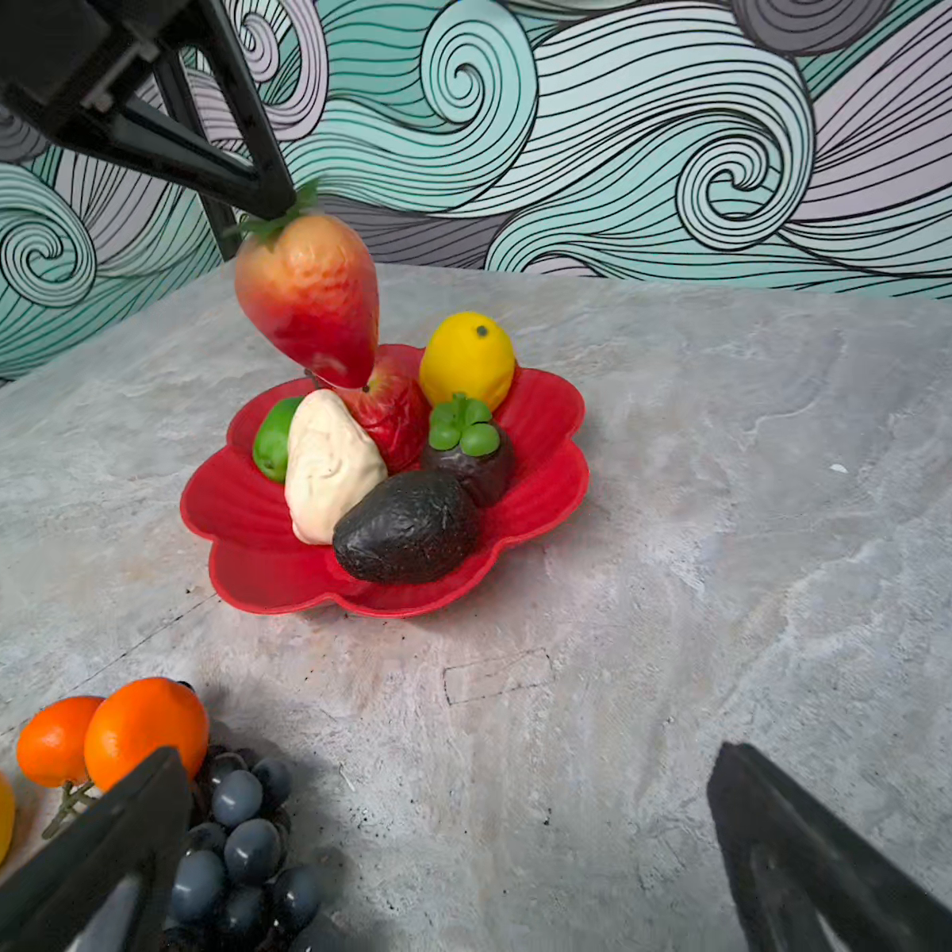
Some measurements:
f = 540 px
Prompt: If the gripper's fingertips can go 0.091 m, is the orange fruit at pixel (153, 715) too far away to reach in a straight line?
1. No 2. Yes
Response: 2

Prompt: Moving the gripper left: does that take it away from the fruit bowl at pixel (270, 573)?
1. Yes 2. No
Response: 2

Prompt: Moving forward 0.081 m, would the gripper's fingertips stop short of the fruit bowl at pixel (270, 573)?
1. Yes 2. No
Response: 1

